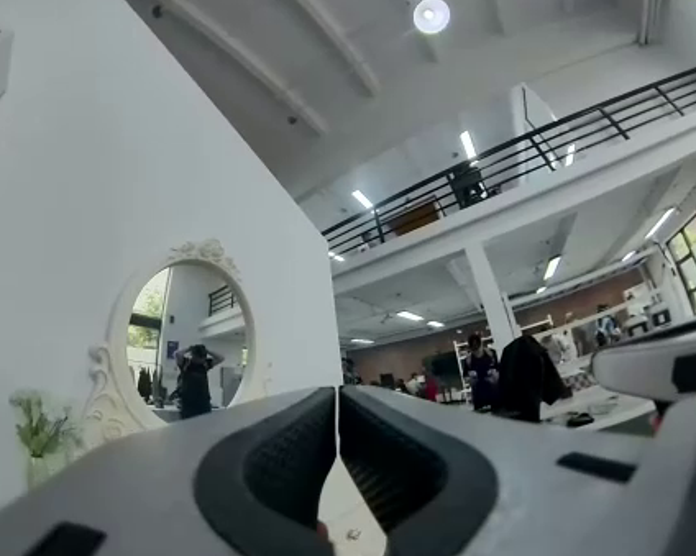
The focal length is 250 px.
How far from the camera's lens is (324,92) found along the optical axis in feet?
12.88

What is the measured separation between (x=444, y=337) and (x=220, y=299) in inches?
271.43

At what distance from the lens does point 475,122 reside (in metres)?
4.16

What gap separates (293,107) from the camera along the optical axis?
4.01 m

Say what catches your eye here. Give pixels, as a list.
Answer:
- oval mirror (186, 343)

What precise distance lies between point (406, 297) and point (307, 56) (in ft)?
16.29

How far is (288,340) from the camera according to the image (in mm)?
1092

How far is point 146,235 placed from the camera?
2.164 feet

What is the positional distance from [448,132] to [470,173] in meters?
1.87

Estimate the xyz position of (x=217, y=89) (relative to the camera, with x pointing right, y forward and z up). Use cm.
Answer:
(-238.2, 347.0, 347.8)

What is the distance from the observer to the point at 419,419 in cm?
7.6

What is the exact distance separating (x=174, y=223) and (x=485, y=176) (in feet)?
13.36

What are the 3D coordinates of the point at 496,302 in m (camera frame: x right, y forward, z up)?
(1.614, 2.490, -0.281)

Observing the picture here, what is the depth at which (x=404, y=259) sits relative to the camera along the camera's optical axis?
131.53 inches

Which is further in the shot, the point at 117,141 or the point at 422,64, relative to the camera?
the point at 422,64

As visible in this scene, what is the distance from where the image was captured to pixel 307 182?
5.25 m

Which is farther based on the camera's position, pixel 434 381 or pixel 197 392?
pixel 434 381

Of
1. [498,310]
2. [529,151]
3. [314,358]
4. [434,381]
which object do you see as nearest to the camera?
[314,358]
